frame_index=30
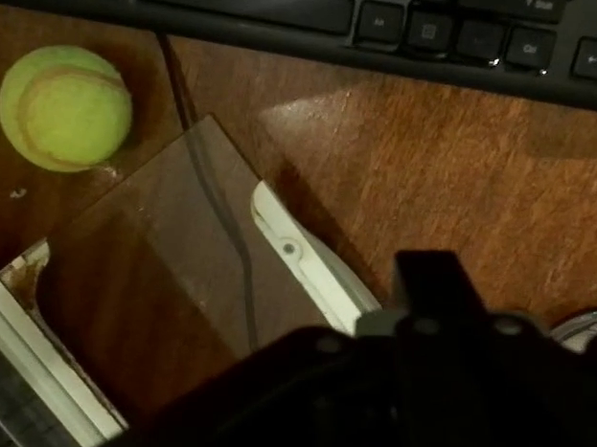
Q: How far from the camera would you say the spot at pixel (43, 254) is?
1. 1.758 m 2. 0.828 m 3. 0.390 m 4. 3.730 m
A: 3.
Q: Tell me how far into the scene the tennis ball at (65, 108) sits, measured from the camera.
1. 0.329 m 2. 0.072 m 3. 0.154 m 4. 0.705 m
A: 1.
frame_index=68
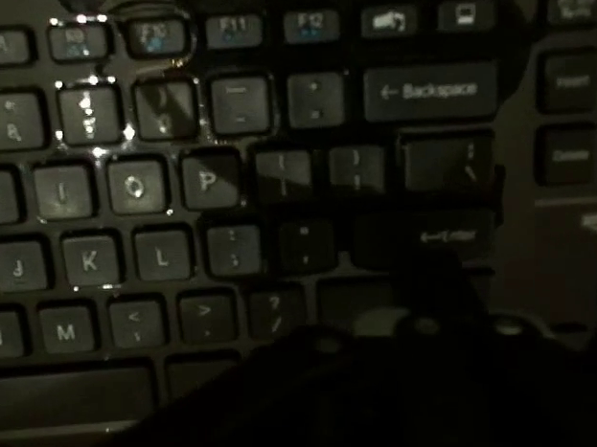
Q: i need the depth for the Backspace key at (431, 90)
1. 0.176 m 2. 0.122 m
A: 1.
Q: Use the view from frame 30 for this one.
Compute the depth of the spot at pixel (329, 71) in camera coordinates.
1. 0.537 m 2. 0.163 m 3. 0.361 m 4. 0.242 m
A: 3.
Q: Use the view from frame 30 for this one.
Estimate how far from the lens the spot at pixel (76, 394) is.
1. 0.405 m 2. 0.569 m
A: 1.
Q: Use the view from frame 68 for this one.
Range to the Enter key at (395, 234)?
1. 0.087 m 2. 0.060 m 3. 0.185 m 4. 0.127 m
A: 3.
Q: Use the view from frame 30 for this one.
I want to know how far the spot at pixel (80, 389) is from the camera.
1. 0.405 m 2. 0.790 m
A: 1.
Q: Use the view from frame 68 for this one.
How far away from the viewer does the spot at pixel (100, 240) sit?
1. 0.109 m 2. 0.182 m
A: 2.
